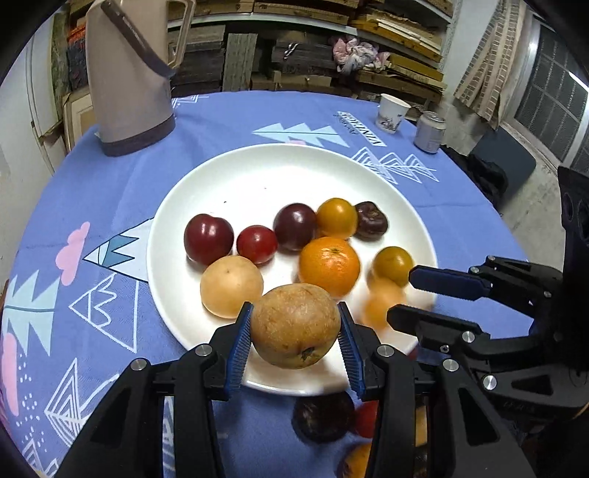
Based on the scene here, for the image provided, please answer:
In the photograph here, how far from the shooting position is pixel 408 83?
1030 mm

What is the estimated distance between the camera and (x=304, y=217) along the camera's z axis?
7.09 inches

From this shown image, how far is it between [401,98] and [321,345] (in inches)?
65.46

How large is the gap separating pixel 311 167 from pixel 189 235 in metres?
0.170

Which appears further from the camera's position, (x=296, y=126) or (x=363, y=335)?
(x=296, y=126)

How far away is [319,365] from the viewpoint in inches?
5.56

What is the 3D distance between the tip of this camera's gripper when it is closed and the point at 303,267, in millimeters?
36

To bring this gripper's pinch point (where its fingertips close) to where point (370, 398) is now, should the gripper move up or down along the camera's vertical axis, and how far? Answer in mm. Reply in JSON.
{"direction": "down", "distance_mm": 17}

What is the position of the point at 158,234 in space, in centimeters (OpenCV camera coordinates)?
(-11.1, -1.3, 16.0)

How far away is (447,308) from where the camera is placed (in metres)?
0.195

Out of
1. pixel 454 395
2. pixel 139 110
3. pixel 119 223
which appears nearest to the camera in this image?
pixel 454 395

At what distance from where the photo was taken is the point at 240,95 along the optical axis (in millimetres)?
451

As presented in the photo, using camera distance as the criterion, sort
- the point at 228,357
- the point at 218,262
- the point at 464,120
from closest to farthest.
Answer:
1. the point at 228,357
2. the point at 218,262
3. the point at 464,120

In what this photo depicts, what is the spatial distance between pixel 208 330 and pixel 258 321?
0.069 meters

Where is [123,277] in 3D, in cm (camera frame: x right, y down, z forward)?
(-15.9, 2.5, 16.4)

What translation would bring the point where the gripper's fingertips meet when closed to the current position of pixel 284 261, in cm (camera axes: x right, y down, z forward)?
(-1.0, -2.5, 6.3)

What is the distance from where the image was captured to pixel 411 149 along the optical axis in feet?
1.357

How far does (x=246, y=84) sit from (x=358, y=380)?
1.430m

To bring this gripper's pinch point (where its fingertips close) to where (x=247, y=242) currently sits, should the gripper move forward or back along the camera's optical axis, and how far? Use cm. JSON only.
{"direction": "forward", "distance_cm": 3.7}

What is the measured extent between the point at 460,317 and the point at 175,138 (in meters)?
0.481

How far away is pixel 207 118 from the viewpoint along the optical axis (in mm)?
358

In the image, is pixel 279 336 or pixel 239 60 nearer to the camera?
pixel 279 336

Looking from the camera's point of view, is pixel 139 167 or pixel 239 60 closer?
pixel 139 167

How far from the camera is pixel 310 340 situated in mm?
88

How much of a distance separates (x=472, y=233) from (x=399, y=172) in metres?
0.158

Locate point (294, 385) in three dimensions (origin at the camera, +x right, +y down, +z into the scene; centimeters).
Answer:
(-0.1, 7.8, 11.5)

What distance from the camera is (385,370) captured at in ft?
0.223
